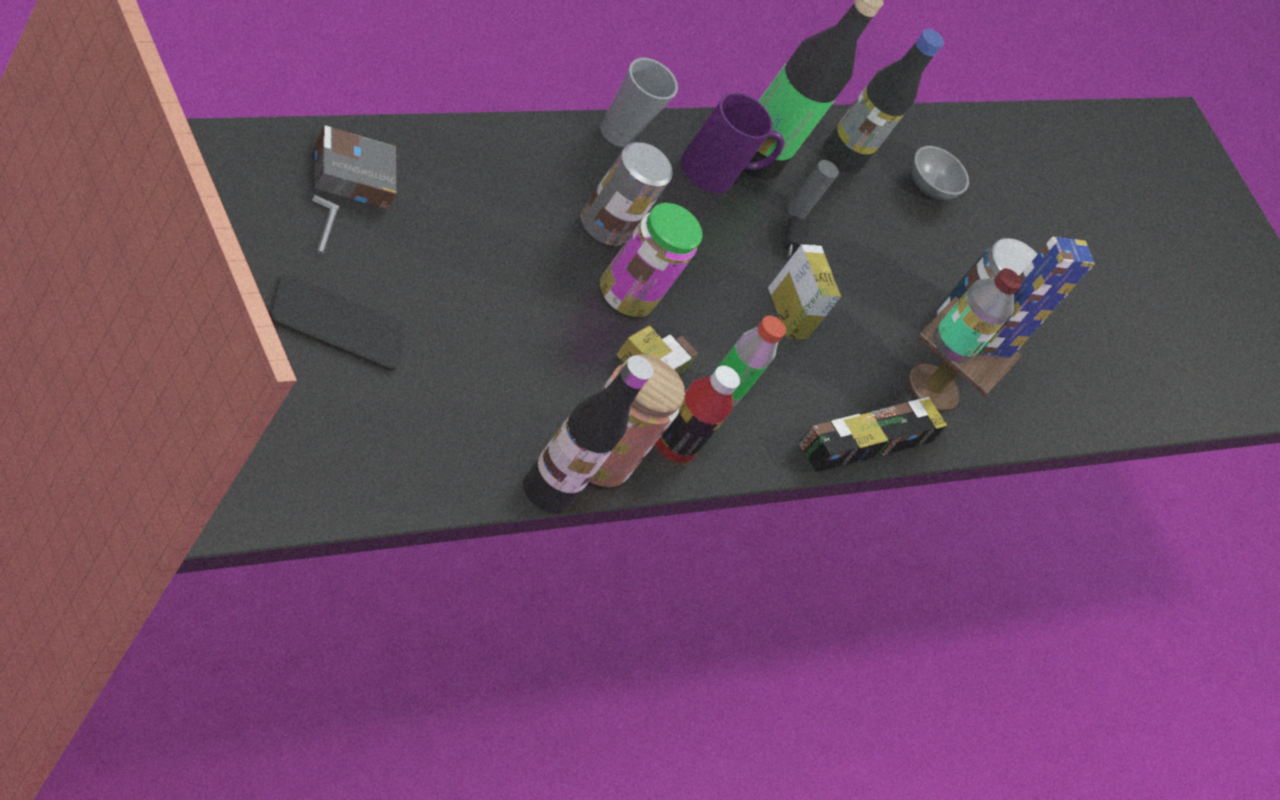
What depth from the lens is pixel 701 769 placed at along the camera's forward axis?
4.27 metres

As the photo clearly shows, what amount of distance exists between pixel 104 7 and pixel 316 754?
4.094 feet

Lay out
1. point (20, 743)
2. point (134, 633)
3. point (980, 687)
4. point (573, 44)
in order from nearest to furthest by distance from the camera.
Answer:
point (134, 633)
point (20, 743)
point (980, 687)
point (573, 44)

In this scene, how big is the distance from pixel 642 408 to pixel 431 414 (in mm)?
238

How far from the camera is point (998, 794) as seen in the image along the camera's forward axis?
4498 mm

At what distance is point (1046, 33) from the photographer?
5726 millimetres

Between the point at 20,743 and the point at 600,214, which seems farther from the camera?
the point at 600,214

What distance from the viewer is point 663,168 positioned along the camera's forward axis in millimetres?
3604

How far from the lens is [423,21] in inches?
194.56

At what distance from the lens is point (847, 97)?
533.2cm

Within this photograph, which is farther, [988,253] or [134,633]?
[988,253]

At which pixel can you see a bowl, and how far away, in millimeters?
[939,173], 4031 millimeters

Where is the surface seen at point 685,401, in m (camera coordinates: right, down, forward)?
(0.051, 0.002, 3.449)

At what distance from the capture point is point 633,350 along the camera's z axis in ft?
11.61

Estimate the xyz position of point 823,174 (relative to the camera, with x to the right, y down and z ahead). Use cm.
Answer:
(22.8, -28.0, 379.8)

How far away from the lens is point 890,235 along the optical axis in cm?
392.0

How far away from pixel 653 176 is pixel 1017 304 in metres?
0.46

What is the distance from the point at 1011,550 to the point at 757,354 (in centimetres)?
140.8

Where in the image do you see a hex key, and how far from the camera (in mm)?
[328, 221], 3465 mm
